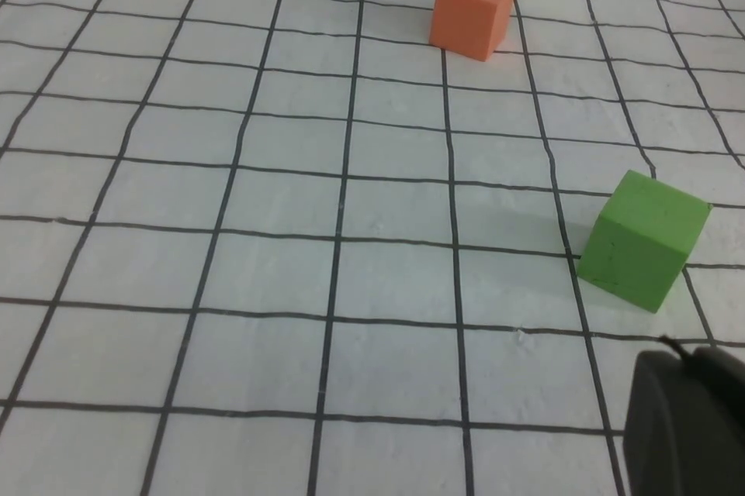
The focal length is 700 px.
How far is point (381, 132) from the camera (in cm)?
35.0
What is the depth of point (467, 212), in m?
0.314
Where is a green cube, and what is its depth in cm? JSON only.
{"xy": [643, 241], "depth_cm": 26.0}
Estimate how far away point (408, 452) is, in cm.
22.7
